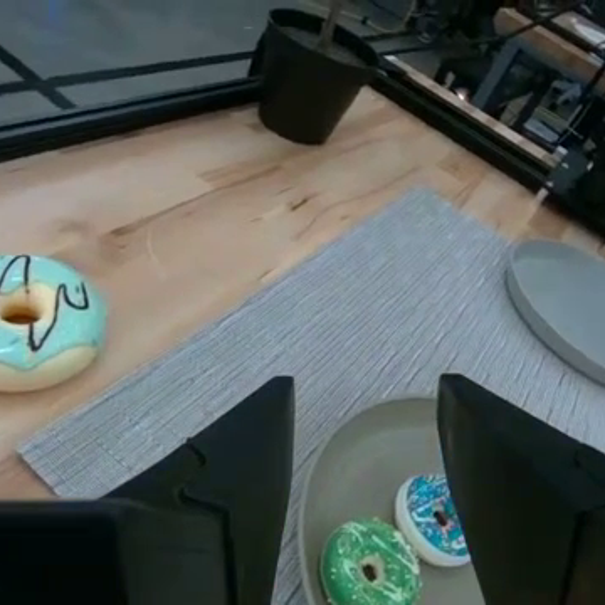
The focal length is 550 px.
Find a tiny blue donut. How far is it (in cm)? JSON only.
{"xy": [427, 520], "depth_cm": 28.3}
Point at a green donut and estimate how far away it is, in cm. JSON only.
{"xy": [368, 557], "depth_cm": 25.6}
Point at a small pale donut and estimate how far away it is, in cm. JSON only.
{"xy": [12, 313], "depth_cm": 28.5}
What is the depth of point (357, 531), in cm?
26.2
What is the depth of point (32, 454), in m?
0.254
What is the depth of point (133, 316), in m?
0.333
